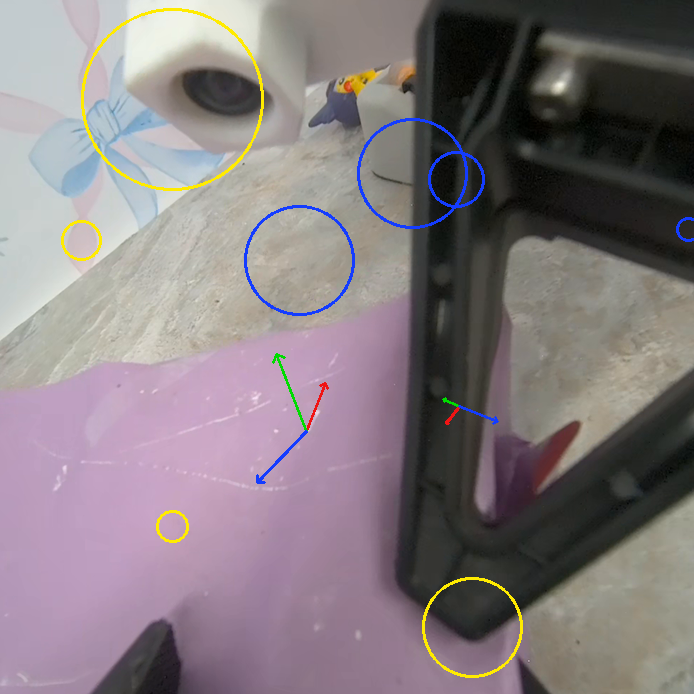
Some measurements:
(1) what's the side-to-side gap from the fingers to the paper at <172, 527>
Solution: 36 millimeters to the left
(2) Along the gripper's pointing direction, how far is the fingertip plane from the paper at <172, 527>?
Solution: 28 millimeters
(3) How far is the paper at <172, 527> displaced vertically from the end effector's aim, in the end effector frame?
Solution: 4 millimeters up
